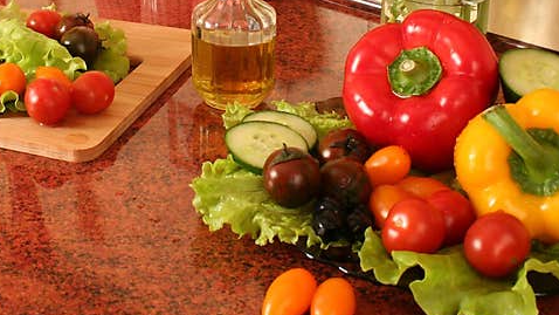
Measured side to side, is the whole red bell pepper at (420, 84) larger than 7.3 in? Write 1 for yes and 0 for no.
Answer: 0
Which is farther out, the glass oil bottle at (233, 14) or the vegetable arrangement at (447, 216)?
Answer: glass oil bottle
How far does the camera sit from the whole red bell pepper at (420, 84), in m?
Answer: 1.009
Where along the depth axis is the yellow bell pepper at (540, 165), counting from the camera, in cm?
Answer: 91.7
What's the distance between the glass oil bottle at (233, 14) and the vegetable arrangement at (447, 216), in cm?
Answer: 26.6
